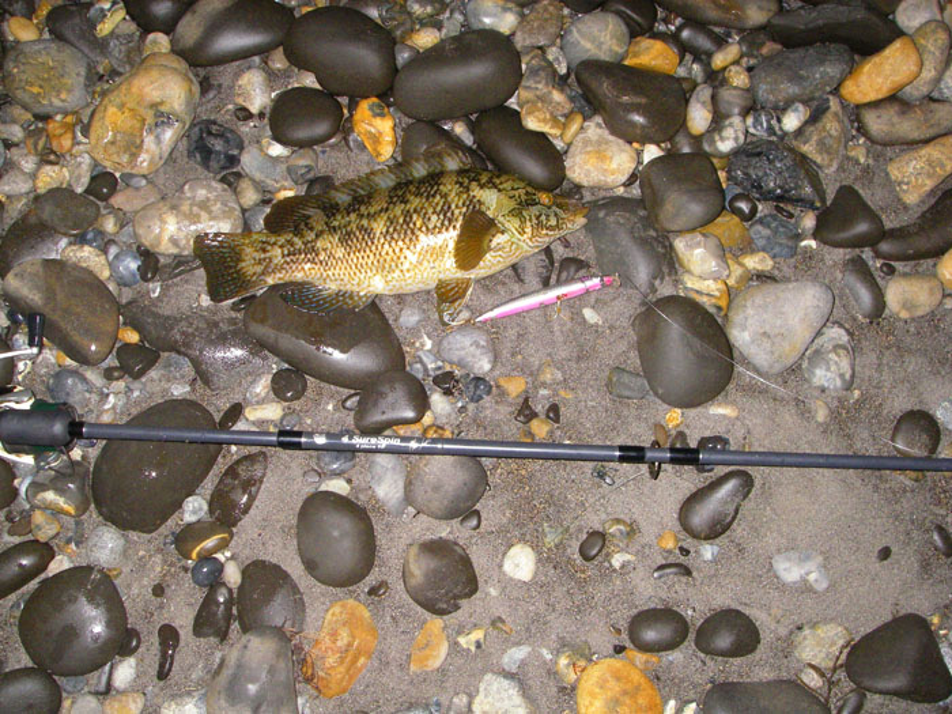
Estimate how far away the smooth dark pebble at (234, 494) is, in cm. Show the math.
Endpoints: (258, 451), (221, 524)
Actual size ~ 6.6 cm
Size in pixels = sqrt((258 - 221)**2 + (524 - 451)**2) = 82 px
Focal length ~ 1040 px
Depth = focal length * actual size / size in pixels = 1040 * 6.6 / 82 = 83.7 cm
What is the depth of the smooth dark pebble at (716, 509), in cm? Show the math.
Endpoints: (686, 533), (751, 475)
Actual size ~ 7.1 cm
Size in pixels = sqrt((751 - 686)**2 + (533 - 475)**2) = 87 px
Depth = focal length * actual size / size in pixels = 1040 * 7.1 / 87 = 84.9 cm
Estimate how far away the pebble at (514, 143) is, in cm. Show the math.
Endpoints: (477, 115), (560, 185)
Actual size ~ 10.3 cm
Size in pixels = sqrt((560 - 477)**2 + (185 - 115)**2) = 109 px
Depth = focal length * actual size / size in pixels = 1040 * 10.3 / 109 = 98.3 cm
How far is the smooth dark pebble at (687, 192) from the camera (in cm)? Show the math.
Endpoints: (640, 192), (724, 192)
Actual size ~ 7.1 cm
Size in pixels = 724 - 640 = 84 px
Depth = focal length * actual size / size in pixels = 1040 * 7.1 / 84 = 87.9 cm
